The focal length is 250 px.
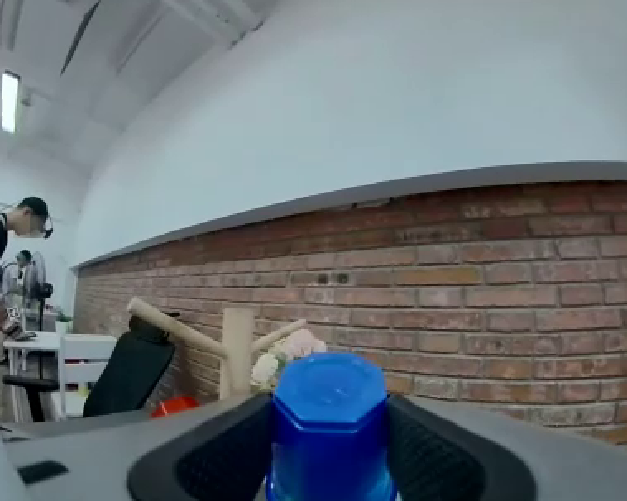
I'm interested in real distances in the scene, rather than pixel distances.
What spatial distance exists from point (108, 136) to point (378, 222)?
4.016m

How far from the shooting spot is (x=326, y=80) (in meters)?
0.827

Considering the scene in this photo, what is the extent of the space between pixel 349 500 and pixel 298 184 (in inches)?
29.75

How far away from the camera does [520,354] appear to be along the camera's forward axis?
0.452 m

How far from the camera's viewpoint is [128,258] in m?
1.809

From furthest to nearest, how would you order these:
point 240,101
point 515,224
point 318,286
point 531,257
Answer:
point 240,101 > point 318,286 > point 515,224 > point 531,257

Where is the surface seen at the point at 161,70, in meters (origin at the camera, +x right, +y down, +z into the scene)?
(-1.472, -1.763, 1.953)

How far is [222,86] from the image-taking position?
128.8 centimetres

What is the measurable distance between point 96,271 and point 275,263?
281.6 cm

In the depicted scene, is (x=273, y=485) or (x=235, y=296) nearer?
(x=273, y=485)

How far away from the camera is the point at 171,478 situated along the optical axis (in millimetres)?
42

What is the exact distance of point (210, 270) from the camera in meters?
1.125

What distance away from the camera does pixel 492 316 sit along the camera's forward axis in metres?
0.513

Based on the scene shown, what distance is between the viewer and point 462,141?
20.67 inches

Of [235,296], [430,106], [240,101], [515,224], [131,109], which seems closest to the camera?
[515,224]

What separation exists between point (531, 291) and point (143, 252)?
212.6 cm

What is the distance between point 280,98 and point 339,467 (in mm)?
1126

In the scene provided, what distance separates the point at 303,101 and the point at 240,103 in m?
0.430

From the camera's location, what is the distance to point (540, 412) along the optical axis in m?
0.384

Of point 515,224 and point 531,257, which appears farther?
point 515,224

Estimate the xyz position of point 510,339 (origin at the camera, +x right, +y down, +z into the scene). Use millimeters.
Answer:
(474, 208, 475)

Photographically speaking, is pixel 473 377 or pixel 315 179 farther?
pixel 315 179

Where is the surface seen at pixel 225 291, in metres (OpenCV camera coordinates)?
(-0.378, 0.174, 1.033)
